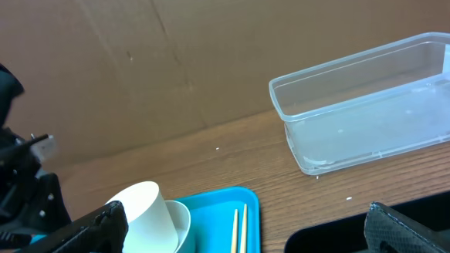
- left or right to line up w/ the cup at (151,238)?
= left
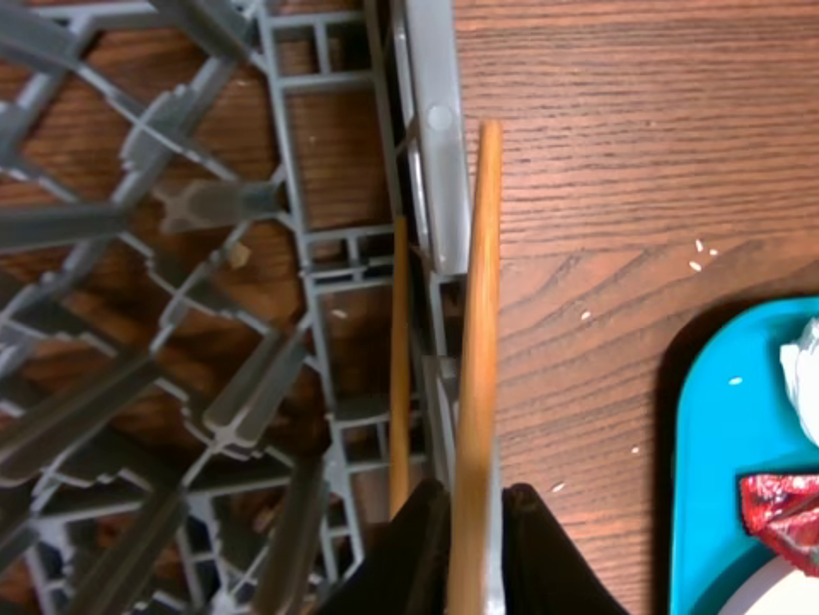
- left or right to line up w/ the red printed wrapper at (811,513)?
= right
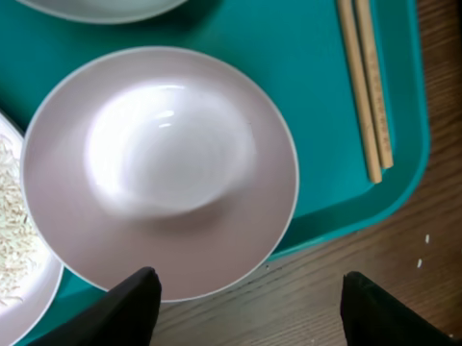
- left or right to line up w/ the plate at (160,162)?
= left
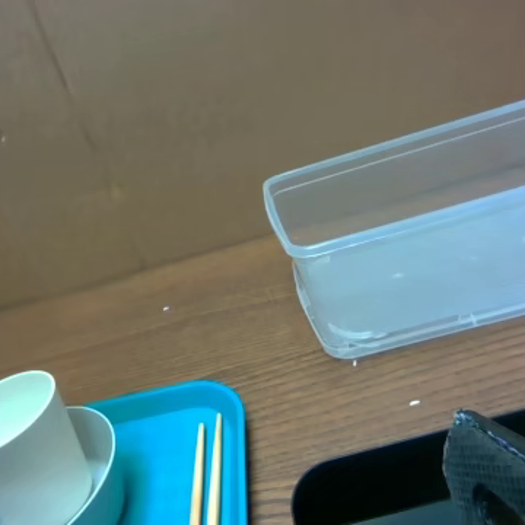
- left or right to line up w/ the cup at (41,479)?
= left
